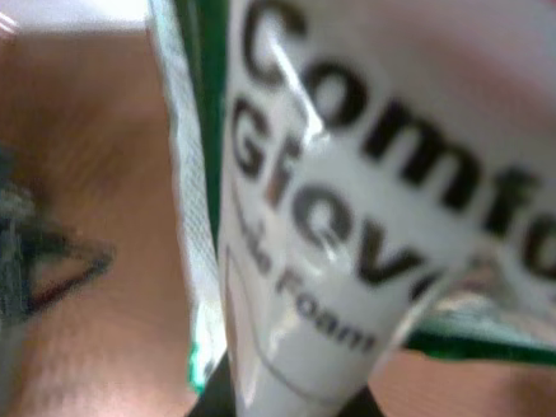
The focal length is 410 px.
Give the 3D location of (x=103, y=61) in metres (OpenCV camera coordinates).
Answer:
(-0.282, -0.238, 0.664)

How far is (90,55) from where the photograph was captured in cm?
68.4

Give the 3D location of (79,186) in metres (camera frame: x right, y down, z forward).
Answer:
(-0.295, -0.033, 0.614)

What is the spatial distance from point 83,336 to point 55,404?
3.59 inches

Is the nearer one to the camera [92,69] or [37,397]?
[37,397]

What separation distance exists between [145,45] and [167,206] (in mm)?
275

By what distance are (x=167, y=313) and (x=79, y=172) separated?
280 mm

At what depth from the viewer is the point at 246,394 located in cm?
6.4

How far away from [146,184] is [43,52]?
40.9 cm

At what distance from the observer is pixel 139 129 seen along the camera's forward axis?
1.929ft

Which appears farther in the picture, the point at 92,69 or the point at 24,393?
the point at 92,69

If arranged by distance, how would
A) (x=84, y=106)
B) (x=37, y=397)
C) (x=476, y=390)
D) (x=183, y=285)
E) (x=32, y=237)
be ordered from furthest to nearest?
1. (x=84, y=106)
2. (x=37, y=397)
3. (x=183, y=285)
4. (x=476, y=390)
5. (x=32, y=237)

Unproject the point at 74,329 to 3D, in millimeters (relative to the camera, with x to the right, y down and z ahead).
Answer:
(-268, 160, 545)

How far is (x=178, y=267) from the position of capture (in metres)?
0.497

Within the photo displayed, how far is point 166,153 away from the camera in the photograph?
1.810ft

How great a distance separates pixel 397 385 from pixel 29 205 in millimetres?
566

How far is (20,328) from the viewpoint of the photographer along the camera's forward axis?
586 millimetres

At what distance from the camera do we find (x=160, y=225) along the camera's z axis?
1.721 feet

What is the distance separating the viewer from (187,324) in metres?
0.471

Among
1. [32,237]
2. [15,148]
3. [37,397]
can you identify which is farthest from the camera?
[15,148]

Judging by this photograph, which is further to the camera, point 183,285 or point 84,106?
point 84,106

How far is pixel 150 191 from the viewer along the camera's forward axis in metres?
0.548

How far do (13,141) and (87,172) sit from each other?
0.720 feet
